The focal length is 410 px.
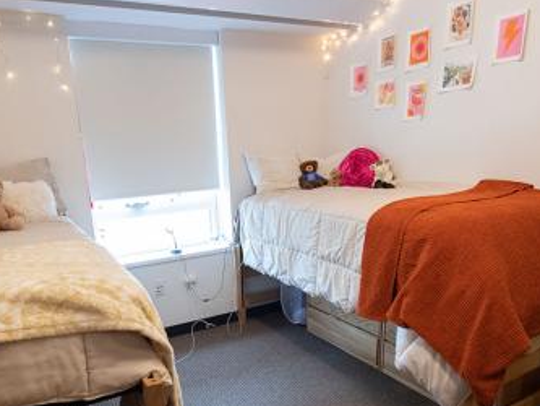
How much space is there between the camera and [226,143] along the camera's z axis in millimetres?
3151

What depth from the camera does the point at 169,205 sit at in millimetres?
3115

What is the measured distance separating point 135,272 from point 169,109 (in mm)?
1182

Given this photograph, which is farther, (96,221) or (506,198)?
(96,221)

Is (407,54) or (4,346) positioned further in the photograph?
(407,54)

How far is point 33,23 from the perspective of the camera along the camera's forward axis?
96.7 inches

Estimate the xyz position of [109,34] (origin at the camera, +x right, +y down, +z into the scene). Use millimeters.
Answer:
(-1039, -1050, 2696)

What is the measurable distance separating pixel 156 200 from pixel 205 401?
154 centimetres

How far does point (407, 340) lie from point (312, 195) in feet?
4.20

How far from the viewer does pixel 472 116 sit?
2.55 meters

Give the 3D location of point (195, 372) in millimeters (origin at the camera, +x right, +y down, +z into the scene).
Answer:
(-462, 1041, 2380)

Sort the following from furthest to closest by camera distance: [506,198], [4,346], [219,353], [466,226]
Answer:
[219,353], [506,198], [466,226], [4,346]

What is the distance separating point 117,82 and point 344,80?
168 cm

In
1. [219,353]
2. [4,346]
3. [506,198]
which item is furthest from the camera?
[219,353]

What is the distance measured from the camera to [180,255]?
293cm

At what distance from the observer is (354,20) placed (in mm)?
3094

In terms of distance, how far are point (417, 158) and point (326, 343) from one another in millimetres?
1353

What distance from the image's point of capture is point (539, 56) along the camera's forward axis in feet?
7.42

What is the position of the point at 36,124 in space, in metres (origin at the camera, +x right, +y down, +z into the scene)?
(-1.44, -0.47, 2.47)

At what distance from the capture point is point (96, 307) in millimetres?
827

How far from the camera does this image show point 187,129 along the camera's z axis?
10.1 feet

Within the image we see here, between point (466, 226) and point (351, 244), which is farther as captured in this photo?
point (351, 244)

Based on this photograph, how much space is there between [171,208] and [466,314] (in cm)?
222
